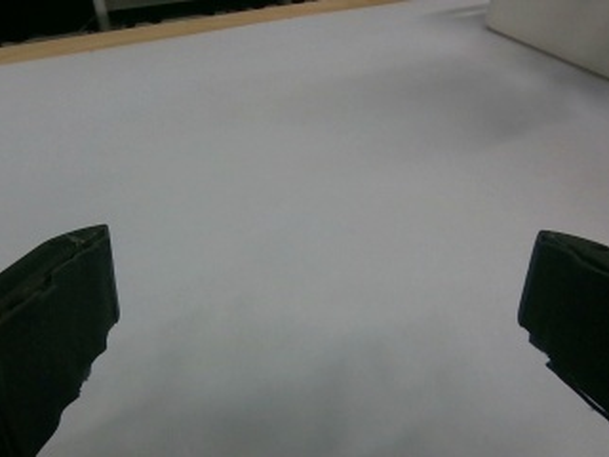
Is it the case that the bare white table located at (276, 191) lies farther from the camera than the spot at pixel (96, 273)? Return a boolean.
true
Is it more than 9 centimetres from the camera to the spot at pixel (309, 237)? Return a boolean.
true
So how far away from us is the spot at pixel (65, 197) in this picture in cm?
21.6 centimetres
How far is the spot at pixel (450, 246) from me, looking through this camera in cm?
21.2 centimetres
